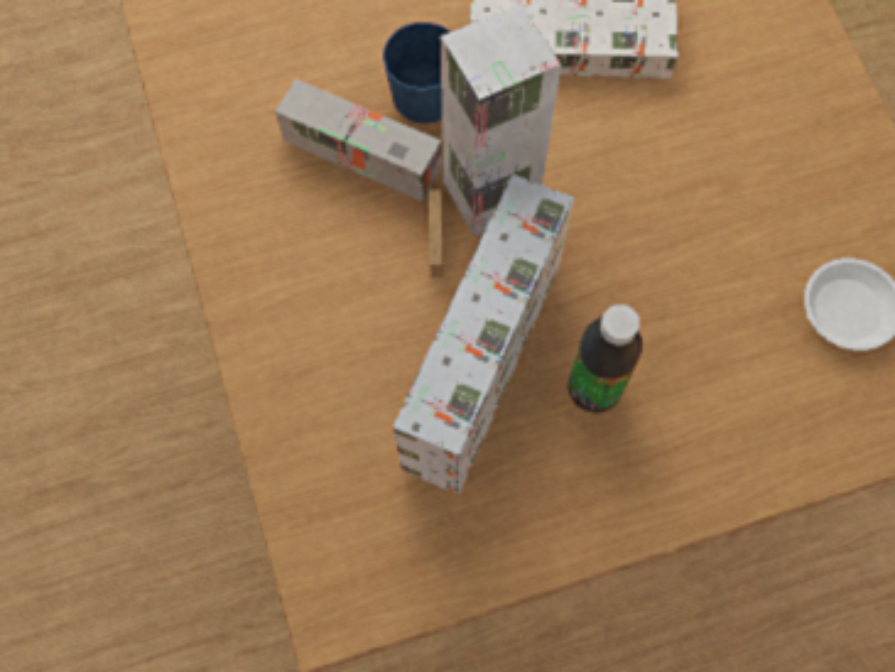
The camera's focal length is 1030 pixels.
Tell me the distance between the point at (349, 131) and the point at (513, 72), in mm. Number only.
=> 248
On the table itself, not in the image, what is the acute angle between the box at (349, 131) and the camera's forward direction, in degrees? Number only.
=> 62
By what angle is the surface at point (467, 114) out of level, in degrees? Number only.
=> 90
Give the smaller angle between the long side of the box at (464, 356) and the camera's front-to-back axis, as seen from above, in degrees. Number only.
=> 25
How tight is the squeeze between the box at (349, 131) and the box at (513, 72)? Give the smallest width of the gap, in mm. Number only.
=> 10
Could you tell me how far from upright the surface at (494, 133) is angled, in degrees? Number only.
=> 0
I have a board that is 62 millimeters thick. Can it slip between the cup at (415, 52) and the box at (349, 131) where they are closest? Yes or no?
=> No.
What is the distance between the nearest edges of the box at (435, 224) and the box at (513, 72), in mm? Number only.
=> 14
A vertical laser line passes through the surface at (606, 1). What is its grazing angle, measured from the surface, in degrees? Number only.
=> 90
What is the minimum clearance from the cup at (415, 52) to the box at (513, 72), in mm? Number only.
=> 65
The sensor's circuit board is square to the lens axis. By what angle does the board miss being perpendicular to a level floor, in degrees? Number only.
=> 68
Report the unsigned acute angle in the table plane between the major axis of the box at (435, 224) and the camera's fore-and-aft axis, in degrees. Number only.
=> 0
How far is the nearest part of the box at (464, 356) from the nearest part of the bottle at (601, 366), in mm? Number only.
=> 53
